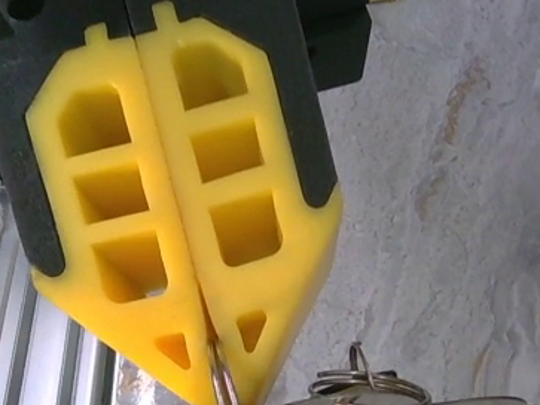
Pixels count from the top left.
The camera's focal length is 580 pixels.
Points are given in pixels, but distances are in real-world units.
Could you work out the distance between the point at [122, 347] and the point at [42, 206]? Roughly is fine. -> 1 inch.
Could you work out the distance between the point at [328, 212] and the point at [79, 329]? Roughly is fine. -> 10 inches.
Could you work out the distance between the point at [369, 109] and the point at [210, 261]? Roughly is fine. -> 12 inches.
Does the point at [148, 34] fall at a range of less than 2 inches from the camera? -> No.
